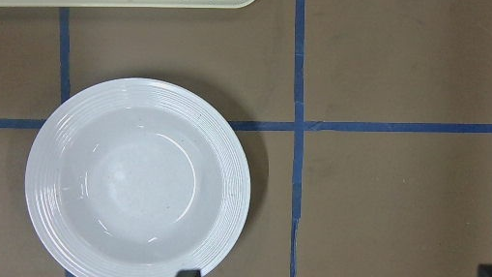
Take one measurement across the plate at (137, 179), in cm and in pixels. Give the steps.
Real span ~ 22.3 cm
Opposite edges: (35, 229), (237, 142)
Span in pixels = sqrt((237 - 35)**2 + (229 - 142)**2) = 220 px
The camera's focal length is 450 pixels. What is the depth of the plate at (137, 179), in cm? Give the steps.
Depth = focal length * real span / span in pixels = 450 * 22.3 / 220 = 45.6 cm
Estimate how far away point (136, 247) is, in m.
0.477
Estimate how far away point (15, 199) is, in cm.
48.1
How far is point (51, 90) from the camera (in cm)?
47.2
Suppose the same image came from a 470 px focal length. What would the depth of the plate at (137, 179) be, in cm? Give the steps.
Depth = focal length * real span / span in pixels = 470 * 22.3 / 220 = 47.6 cm
